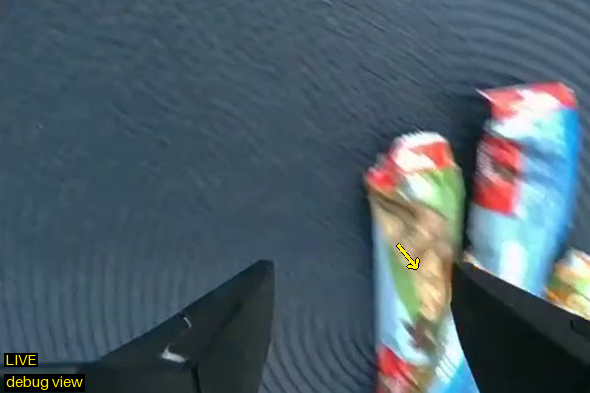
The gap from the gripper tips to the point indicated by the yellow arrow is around 4 centimetres.
